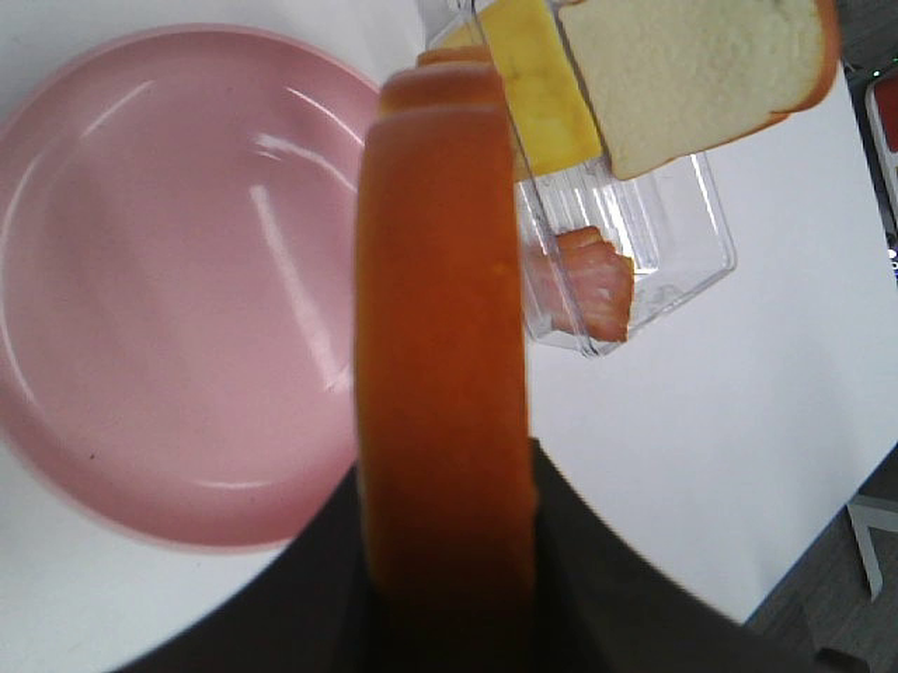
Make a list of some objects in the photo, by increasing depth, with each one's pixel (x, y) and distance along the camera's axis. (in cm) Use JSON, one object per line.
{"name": "pink plate", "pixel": [177, 205], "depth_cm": 28.7}
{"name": "pink bacon slice", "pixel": [601, 279], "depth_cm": 32.3}
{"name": "clear plastic container", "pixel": [669, 220], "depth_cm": 45.1}

